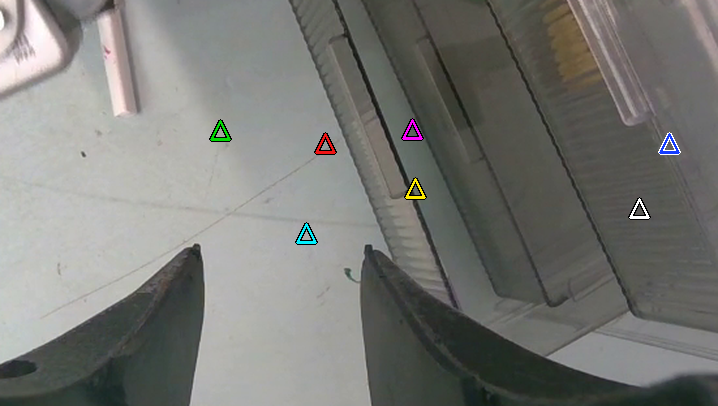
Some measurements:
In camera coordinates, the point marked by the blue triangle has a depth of 199 mm.
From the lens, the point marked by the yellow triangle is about 344 mm away.
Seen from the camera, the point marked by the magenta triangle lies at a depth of 344 mm.
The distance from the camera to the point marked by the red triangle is 329 mm.
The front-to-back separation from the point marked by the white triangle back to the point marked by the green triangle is 90 mm.
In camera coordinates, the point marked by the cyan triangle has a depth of 322 mm.
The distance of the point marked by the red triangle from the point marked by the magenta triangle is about 54 mm.
